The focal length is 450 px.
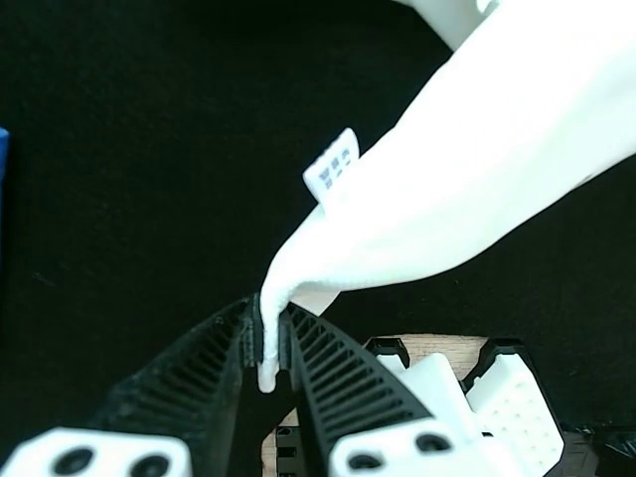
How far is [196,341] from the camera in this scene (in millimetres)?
103

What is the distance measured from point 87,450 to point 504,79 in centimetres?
13.3

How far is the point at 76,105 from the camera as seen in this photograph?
0.555 feet

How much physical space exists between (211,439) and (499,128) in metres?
0.114

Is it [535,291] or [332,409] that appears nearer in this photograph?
[332,409]

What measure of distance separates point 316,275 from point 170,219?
0.079 metres

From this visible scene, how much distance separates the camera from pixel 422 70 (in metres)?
0.165

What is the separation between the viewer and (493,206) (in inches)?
5.82

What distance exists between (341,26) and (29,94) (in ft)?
0.385

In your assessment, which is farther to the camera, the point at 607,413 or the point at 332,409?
the point at 607,413

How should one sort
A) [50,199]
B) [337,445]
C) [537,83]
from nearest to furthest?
[337,445], [537,83], [50,199]

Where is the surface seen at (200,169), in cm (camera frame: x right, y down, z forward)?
(-4.2, -2.5, 17.8)

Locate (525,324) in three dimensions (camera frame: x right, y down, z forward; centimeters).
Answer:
(10.3, 4.3, 21.3)

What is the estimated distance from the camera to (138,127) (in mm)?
172

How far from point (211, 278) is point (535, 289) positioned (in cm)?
14.6

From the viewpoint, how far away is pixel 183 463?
0.069m

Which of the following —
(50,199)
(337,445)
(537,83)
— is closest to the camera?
(337,445)

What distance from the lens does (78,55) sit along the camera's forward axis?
0.162 meters

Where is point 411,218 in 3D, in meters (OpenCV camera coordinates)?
(0.033, -0.004, 0.141)

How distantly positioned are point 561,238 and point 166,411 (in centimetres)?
17.7

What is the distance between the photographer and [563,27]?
125 millimetres

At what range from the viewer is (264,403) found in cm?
23.1
